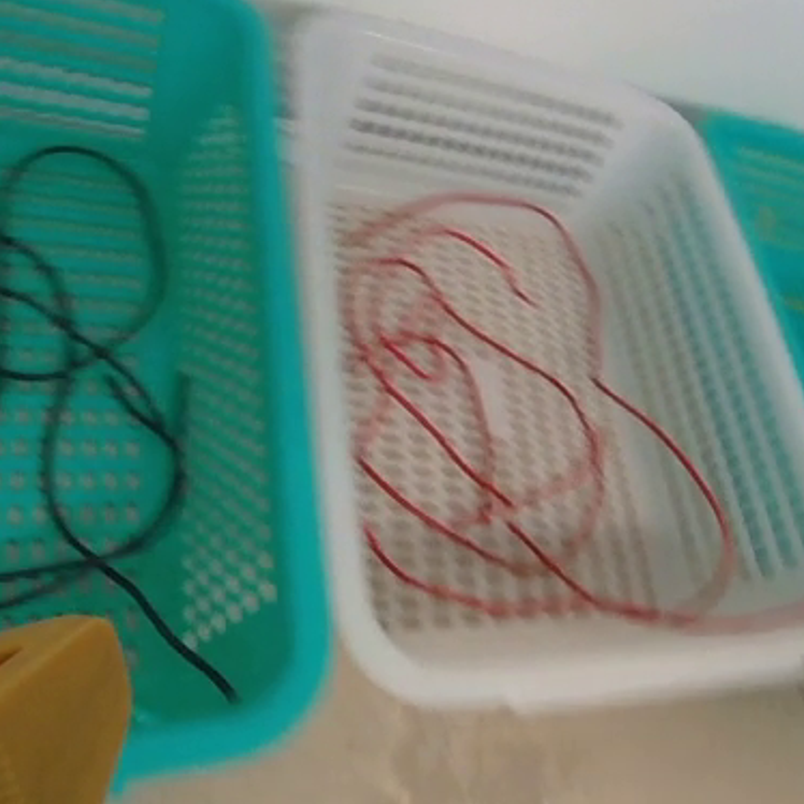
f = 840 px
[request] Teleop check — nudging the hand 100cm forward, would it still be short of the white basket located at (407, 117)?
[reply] No
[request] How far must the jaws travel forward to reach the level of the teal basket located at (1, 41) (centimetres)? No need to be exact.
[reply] 35cm
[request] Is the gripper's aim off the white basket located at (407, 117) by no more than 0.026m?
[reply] No
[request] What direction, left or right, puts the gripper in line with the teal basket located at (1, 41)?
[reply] Left
